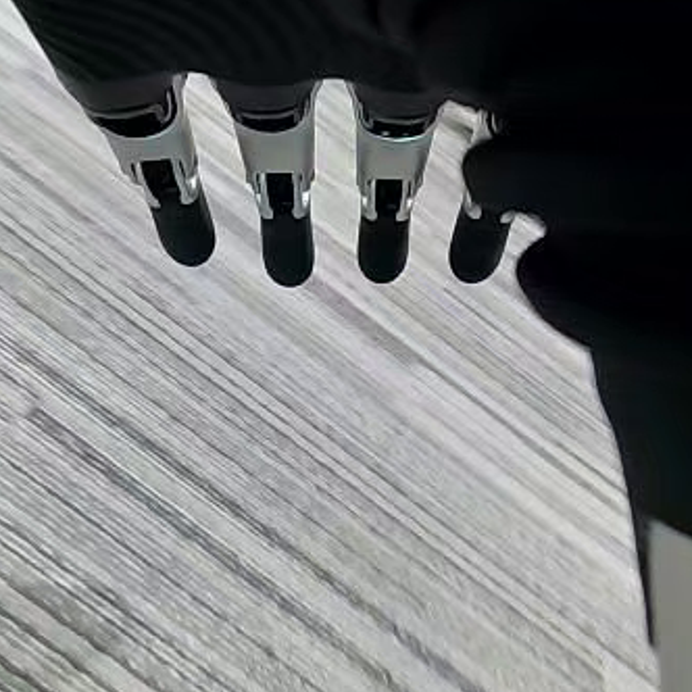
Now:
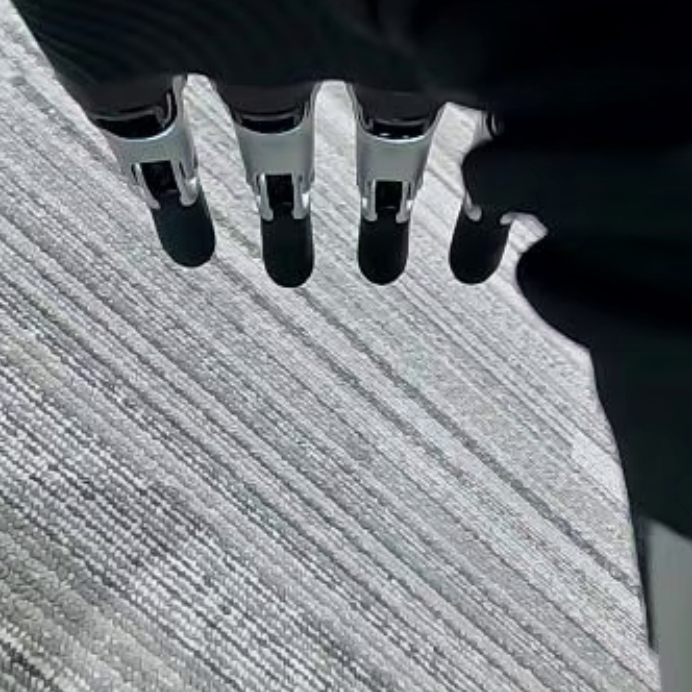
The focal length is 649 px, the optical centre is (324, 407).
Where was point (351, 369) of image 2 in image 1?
[383, 664]
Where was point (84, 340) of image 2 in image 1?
out of view
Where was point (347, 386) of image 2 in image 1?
[381, 688]
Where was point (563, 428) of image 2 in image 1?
[590, 657]
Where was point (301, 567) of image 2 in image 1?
out of view
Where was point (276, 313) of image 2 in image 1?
[304, 618]
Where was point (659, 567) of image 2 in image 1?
on the gripper
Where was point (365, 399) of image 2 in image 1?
out of view
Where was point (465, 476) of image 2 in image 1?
out of view
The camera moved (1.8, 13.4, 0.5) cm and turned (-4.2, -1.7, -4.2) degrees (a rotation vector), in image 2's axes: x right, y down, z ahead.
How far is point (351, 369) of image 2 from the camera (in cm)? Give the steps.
In image 1: (383, 664)
Lens distortion: small
Without the rotation = (383, 664) rotated by (4.2, 1.7, 4.2) degrees = (384, 615)
Parallax in y = 615 - 369 = 246 px
Pixels from centre = 615 - 407 = 208 px
Depth = (focal length × move down - pixels from centre × move ahead) / parallax = (649 × 13.4 - 208 × 0.5) / 246 = (8696.6 - 104) / 246 = 8592.6 / 246 = 34.9 cm
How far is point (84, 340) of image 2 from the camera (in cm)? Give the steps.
In image 1: out of view, so can't triangulate
Depth ≈ 26.7 cm
